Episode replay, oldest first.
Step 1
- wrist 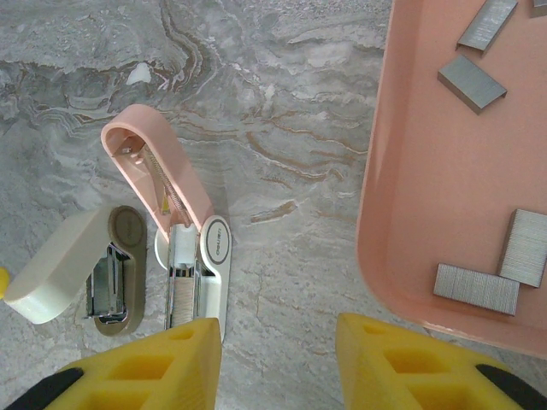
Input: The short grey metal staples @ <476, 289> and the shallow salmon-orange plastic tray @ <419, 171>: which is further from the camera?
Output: shallow salmon-orange plastic tray
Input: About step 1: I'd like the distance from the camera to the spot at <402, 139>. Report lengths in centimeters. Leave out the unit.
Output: 15.0
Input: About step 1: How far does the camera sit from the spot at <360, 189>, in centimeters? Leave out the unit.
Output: 15.3
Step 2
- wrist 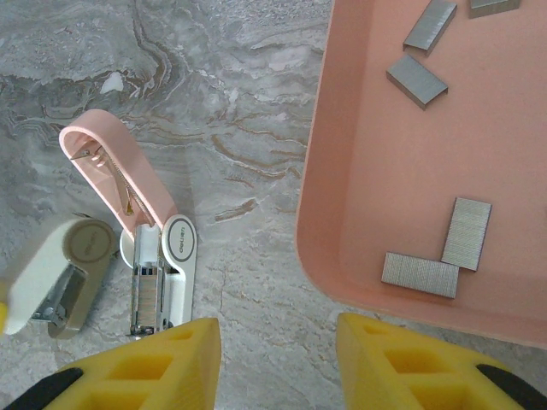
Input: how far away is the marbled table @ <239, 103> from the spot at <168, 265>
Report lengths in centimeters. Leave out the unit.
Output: 9.8
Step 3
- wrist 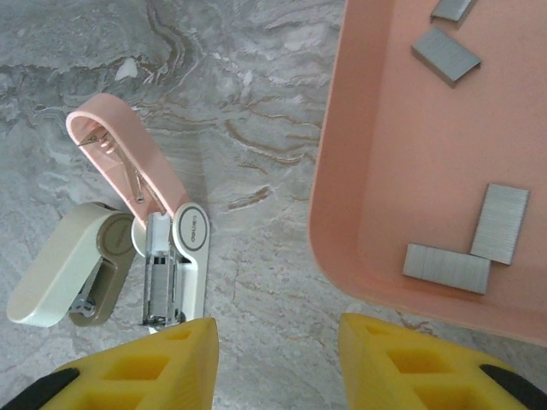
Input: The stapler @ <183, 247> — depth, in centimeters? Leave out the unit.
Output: 14.8
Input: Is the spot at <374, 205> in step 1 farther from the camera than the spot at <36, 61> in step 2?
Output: no
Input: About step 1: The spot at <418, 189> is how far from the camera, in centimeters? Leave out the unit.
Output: 14.2
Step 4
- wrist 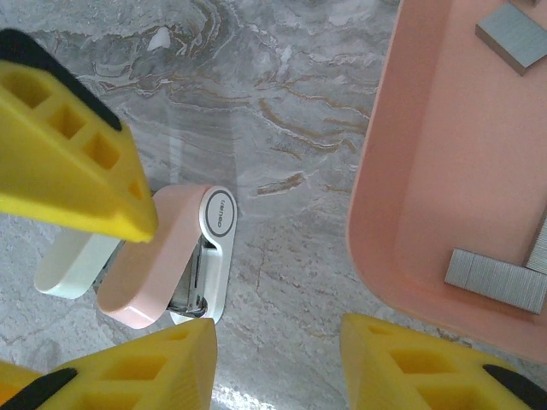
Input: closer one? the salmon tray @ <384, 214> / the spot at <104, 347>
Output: salmon tray @ <384, 214>
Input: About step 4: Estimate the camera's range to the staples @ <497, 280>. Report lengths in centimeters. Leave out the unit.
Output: 10.3
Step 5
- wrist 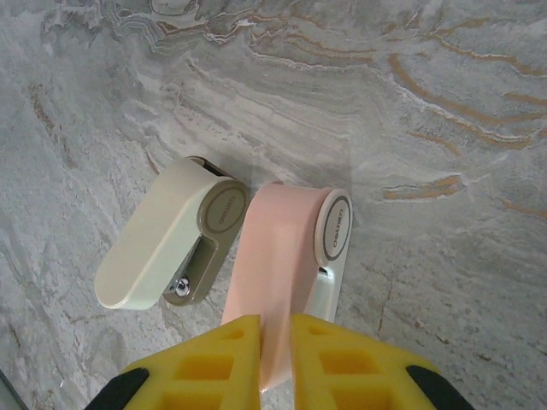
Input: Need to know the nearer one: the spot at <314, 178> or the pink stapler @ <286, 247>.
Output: pink stapler @ <286, 247>
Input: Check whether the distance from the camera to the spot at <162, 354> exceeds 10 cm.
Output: no
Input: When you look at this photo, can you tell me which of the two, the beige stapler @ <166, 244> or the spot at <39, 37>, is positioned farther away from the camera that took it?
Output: spot at <39, 37>
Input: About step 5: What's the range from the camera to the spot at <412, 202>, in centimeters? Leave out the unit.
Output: 10.8
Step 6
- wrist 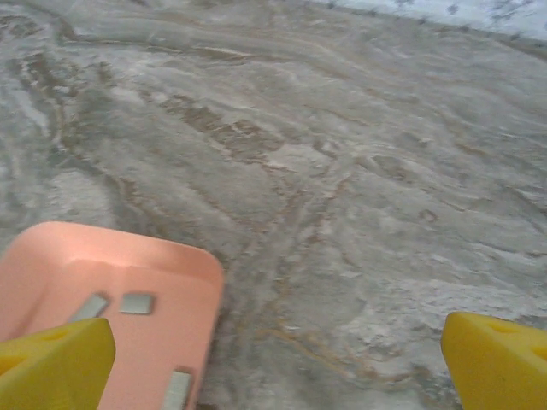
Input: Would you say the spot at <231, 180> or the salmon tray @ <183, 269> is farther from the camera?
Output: spot at <231, 180>
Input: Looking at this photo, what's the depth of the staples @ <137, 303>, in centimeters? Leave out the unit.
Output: 22.6
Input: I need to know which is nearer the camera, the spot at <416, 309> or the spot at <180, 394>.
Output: spot at <180, 394>
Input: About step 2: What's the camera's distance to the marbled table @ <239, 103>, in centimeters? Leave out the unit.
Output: 19.1
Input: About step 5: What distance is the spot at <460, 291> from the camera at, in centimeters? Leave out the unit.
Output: 9.8
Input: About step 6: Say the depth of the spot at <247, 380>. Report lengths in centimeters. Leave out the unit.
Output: 20.8
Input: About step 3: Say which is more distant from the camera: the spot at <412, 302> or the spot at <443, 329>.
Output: spot at <443, 329>
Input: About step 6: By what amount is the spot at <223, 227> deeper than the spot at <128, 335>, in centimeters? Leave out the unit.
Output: 4.2
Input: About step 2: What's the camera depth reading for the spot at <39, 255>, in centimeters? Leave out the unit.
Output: 16.1
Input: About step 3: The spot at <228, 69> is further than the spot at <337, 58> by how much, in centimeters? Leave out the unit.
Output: 8.3
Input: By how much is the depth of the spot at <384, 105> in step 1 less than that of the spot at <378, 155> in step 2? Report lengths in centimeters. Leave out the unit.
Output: 3.2
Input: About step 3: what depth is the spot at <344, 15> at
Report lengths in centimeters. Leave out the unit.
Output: 11.4
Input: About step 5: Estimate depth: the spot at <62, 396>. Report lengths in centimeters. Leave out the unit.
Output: 20.4
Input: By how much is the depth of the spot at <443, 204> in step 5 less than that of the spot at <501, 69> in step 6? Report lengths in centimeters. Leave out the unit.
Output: 26.7
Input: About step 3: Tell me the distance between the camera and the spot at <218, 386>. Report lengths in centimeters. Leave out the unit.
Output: 14.5
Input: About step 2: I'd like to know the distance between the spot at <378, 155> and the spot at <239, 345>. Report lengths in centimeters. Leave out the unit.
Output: 10.6
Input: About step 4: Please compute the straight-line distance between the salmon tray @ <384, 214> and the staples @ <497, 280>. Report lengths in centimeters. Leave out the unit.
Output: 4.0
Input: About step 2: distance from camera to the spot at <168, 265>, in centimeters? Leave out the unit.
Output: 15.7
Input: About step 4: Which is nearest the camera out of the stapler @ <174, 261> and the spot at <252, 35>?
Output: stapler @ <174, 261>
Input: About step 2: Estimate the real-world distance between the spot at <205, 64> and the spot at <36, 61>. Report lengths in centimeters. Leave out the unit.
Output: 18.0
